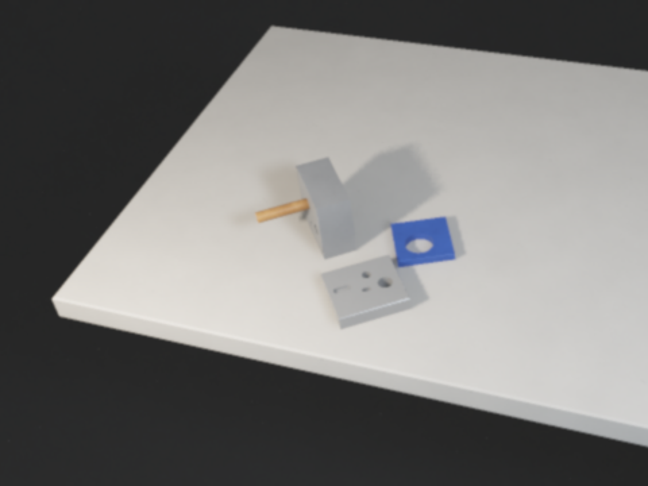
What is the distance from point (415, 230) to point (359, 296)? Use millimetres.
118 mm
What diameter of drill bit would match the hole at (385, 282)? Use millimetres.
16 mm
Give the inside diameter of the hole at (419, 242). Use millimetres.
31 mm
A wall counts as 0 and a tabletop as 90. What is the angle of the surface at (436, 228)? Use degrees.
90 degrees
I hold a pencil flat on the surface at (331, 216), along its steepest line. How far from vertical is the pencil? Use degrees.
0 degrees
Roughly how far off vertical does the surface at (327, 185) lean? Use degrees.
90 degrees
